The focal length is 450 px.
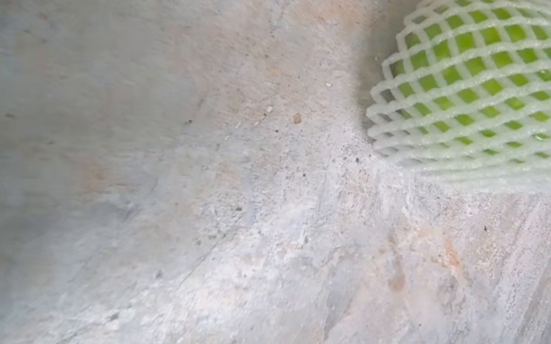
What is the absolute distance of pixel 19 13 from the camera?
122 millimetres

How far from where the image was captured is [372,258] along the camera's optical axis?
0.20 m

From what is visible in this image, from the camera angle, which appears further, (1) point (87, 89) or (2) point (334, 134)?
(2) point (334, 134)

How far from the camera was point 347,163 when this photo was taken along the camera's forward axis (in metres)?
0.18

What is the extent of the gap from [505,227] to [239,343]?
17.2cm

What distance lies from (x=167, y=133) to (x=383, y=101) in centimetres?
8.6

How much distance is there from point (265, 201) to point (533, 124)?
10.3cm

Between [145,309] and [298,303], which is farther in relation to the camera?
[298,303]

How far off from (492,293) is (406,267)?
8.6 cm

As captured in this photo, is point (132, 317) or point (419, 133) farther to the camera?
point (419, 133)

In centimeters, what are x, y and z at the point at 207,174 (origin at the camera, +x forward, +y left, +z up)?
(15.2, 1.9, 0.0)

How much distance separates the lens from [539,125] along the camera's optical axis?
0.490 ft

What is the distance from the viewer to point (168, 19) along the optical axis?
0.451 ft

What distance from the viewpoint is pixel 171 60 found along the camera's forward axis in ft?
0.46

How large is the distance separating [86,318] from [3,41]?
7.0cm

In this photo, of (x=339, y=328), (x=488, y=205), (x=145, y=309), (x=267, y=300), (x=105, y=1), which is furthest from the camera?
(x=488, y=205)

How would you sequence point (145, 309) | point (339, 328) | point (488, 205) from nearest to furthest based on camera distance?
1. point (145, 309)
2. point (339, 328)
3. point (488, 205)

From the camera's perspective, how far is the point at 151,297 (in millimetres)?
151

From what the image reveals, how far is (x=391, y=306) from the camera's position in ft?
0.69

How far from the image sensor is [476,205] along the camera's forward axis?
0.23 metres

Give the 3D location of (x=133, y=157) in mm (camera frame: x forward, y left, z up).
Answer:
(140, 37, 5)

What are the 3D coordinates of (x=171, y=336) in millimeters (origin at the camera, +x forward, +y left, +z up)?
(156, 29, -46)

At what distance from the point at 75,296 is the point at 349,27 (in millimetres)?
117
